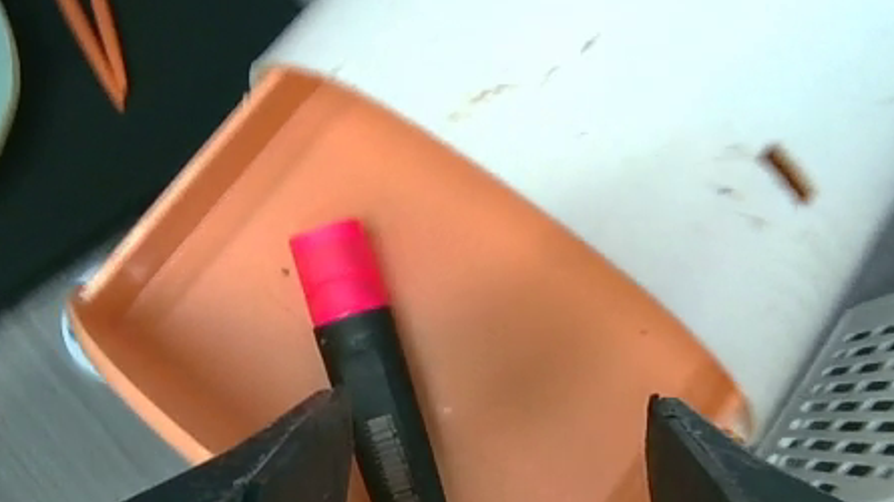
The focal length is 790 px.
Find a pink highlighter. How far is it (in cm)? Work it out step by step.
Position in the image: (340, 278)
Opposite edges: (335, 386), (406, 365)
Size in pixels = √((406 − 335)² + (386 − 365)²) = 74 px
Actual size ≈ 2.5 cm
Depth = focal length × actual size ÷ size in pixels = 790 × 2.5 ÷ 74 = 26.7 cm
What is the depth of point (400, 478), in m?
0.258
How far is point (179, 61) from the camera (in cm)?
45.5
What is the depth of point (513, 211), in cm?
28.2
